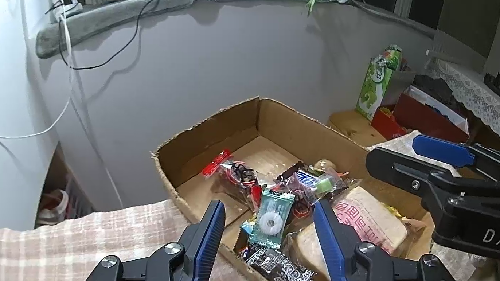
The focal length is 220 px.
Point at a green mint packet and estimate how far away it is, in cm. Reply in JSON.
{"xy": [274, 205], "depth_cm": 17.3}
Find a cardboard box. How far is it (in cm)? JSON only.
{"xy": [266, 134], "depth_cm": 31.7}
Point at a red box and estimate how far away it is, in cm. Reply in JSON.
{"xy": [410, 113], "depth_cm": 68.3}
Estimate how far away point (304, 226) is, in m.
0.184
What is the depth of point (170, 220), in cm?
21.4
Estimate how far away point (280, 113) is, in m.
0.289
